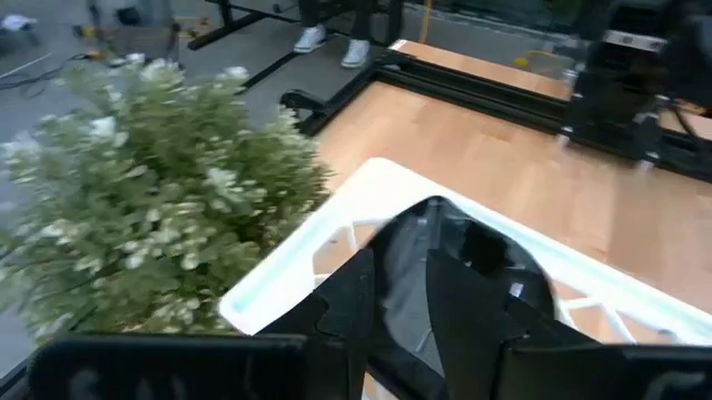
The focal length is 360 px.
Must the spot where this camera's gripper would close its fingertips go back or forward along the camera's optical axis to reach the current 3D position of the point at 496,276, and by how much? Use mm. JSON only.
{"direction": "forward", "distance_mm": 57}

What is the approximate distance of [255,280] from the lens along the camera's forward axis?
0.179m

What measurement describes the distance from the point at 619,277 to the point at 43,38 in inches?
152.37

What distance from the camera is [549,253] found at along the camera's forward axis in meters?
0.203

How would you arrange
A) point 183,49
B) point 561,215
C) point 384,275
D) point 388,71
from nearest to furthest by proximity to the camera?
point 384,275 < point 561,215 < point 388,71 < point 183,49

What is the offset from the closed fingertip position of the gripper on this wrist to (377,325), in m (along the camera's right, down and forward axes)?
(-0.003, 0.030, 0.037)

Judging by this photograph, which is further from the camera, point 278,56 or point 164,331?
point 278,56

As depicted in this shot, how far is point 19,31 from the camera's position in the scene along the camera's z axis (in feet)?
9.146

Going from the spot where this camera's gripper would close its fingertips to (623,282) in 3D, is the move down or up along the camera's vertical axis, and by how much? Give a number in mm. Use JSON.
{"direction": "down", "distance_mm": 22}

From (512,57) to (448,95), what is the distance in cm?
250.1

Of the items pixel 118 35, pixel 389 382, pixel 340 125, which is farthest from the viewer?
pixel 118 35

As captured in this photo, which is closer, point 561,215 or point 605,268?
point 605,268

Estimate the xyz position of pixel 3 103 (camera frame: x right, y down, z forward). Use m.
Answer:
(-2.159, -0.609, 2.170)

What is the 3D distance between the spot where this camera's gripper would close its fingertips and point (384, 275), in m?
0.053

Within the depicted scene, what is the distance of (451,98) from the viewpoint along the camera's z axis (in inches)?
22.99

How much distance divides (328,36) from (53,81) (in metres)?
1.929

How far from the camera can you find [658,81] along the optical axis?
30.9 cm

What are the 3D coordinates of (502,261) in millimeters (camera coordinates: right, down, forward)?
(67, 27, 169)

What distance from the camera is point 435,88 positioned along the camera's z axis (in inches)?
23.41

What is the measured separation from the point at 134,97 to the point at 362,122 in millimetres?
386

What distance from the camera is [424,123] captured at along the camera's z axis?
1.783 ft

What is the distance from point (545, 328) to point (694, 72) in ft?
1.145

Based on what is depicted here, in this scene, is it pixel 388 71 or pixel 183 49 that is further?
pixel 183 49

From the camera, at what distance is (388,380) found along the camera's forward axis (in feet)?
0.441

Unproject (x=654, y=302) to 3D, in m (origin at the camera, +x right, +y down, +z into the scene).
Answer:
(0.150, 0.050, 0.181)

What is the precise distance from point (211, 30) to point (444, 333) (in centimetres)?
346.7

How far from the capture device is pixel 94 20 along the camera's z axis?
91.62 inches
